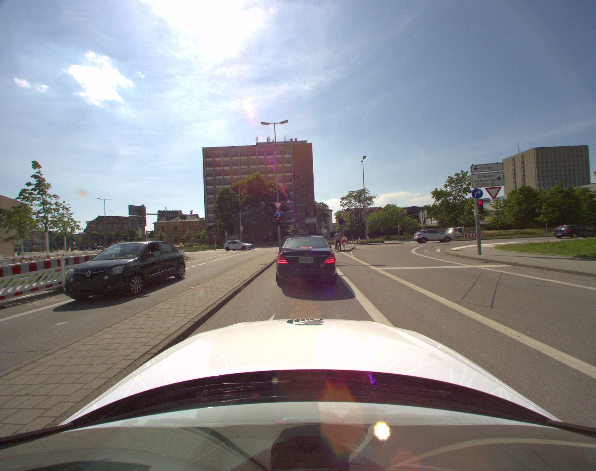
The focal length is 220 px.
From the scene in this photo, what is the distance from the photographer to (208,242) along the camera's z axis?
74.6 m

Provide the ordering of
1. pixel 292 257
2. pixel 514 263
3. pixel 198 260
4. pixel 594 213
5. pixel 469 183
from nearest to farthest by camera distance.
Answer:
pixel 292 257, pixel 514 263, pixel 469 183, pixel 198 260, pixel 594 213

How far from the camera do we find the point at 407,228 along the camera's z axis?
51.3 metres

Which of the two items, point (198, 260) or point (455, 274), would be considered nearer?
point (455, 274)

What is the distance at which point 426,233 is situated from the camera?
27.7 meters

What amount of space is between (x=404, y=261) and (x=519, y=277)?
5.13 metres

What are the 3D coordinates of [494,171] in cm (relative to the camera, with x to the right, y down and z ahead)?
(1093, -350, 1269)

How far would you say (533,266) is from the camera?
899 cm

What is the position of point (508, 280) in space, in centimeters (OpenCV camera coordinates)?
(630, 140, 680)

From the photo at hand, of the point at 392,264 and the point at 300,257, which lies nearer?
the point at 300,257

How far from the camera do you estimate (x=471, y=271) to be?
28.4 feet

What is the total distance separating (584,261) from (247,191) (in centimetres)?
5863

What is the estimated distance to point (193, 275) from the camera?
926 centimetres

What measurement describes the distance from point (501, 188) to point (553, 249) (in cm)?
400

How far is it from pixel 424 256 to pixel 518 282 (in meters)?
8.14

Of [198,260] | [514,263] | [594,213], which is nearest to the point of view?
[514,263]

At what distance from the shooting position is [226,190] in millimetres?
58704

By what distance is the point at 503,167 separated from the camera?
1260 cm

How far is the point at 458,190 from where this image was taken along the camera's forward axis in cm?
5314

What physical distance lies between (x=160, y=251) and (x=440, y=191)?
193 ft

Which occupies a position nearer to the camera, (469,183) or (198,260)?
(469,183)

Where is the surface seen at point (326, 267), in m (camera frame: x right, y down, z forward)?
(0.66, 0.90, 6.14)

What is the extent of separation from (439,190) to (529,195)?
62.5 feet
